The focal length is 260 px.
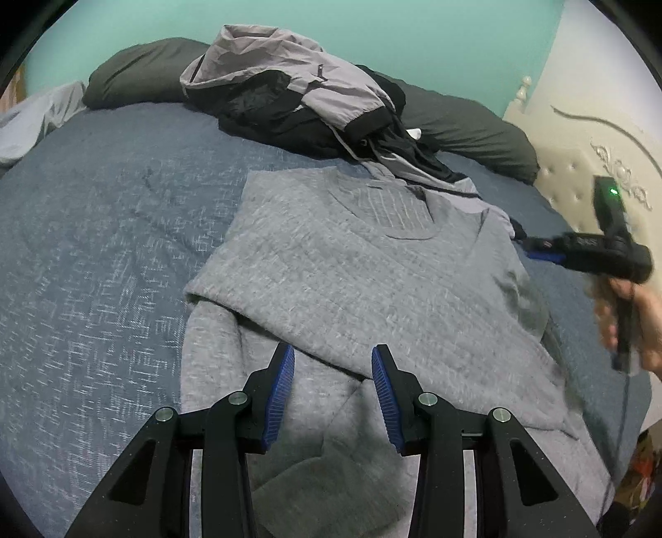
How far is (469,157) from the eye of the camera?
2.442 feet

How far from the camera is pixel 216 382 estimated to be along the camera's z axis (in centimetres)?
12.9

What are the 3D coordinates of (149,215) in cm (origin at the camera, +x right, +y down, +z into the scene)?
(-19.7, -6.9, 21.6)

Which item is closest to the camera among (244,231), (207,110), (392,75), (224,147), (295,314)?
(295,314)

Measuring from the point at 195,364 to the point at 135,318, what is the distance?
0.07 m

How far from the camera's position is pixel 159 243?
0.649 feet

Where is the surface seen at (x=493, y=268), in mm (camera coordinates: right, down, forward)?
(231, -16, 311)

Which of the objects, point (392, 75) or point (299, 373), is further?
point (392, 75)

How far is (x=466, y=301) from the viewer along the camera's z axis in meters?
0.25

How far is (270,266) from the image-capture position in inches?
7.20

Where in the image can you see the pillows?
(145, 70)

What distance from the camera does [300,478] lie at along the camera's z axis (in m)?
0.11

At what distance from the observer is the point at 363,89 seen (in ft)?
1.19

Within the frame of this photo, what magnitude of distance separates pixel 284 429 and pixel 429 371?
11.2 centimetres

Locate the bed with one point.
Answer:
(104, 248)

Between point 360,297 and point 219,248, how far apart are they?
12.0cm

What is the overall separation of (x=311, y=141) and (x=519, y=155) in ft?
2.92

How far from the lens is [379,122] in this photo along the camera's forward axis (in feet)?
1.23

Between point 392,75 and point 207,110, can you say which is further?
point 392,75
